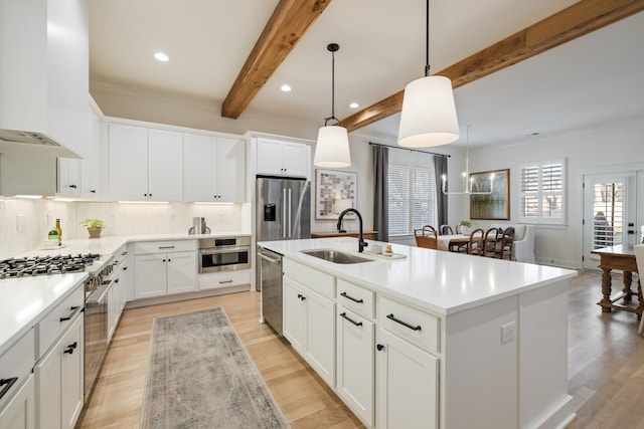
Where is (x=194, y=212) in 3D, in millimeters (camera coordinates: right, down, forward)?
(-2042, -32, 4520)

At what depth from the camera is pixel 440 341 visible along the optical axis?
45.0 inches

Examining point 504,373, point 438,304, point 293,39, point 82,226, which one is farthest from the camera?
point 82,226

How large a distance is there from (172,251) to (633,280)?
776 cm

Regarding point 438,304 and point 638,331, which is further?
point 638,331

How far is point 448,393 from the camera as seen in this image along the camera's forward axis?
1134 millimetres

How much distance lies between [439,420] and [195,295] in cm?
381

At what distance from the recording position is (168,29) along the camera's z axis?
2.73 m

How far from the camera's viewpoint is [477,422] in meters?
1.25

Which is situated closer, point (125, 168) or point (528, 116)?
point (125, 168)

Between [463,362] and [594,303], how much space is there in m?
4.10

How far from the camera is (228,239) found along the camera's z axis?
424 centimetres

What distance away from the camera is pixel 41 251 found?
261 centimetres

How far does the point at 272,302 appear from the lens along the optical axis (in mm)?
2914

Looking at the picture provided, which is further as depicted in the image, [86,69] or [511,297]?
[86,69]

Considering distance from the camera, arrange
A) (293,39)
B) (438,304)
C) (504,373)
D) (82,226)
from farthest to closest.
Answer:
(82,226) > (293,39) > (504,373) > (438,304)

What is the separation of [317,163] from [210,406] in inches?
84.9

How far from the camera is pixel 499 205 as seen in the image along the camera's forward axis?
24.1ft

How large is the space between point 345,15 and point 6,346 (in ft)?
9.82

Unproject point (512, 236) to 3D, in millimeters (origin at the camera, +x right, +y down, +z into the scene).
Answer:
(3886, 451, 5742)

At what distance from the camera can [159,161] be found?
3.97 meters

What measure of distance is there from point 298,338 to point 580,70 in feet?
14.8

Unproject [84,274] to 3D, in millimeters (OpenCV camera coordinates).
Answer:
(-1447, 367, 1713)
